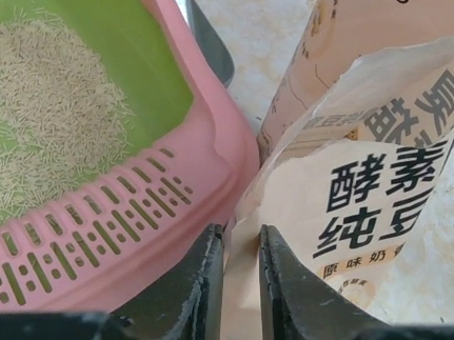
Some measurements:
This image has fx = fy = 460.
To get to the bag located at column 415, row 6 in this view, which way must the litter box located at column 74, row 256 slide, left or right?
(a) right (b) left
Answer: a
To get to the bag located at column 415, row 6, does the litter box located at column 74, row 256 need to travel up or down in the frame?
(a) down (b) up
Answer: b
